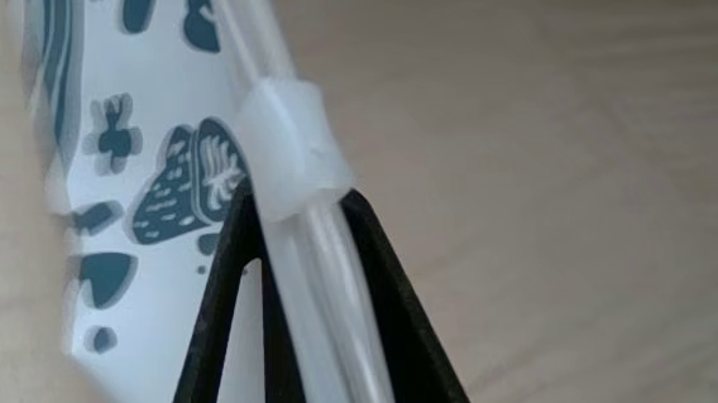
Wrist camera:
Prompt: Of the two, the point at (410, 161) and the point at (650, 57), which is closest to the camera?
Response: point at (410, 161)

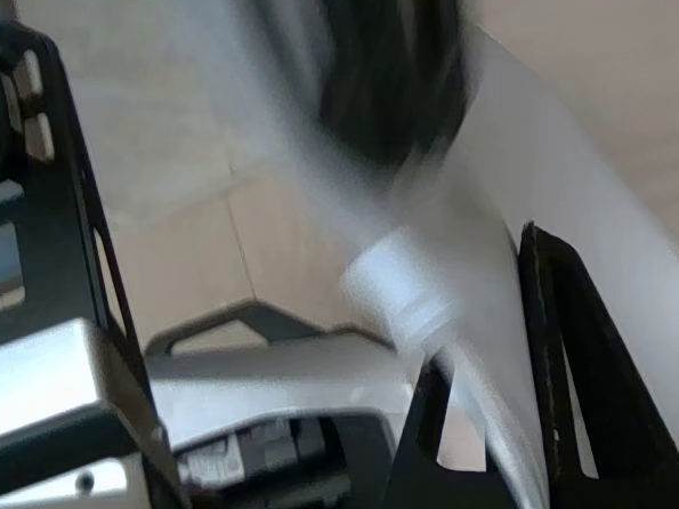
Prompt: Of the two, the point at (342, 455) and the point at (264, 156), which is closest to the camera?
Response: point at (342, 455)

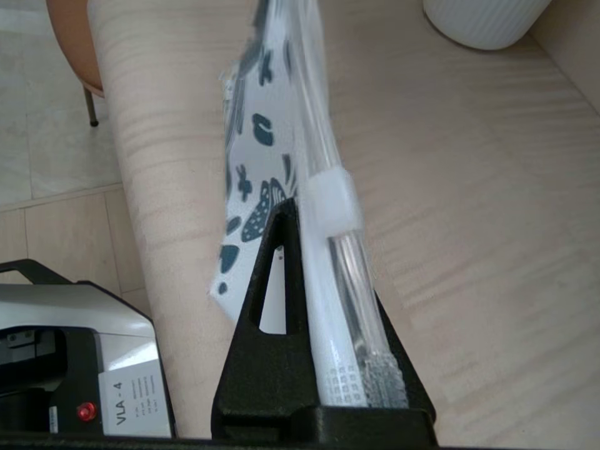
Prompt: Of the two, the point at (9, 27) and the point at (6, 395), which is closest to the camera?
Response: point at (6, 395)

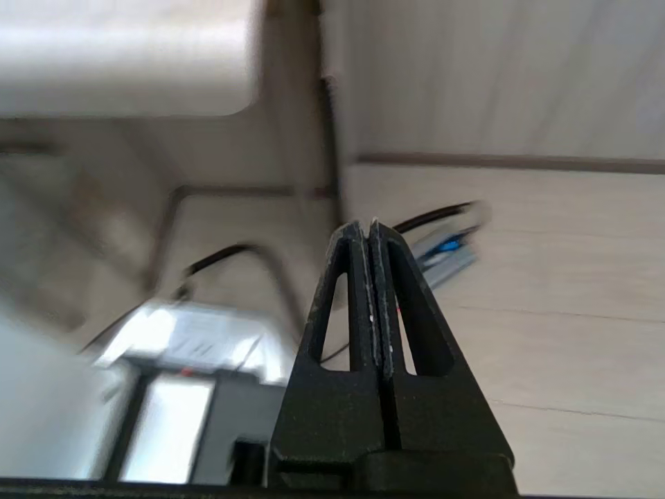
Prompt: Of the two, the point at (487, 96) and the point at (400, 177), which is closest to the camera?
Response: point at (487, 96)

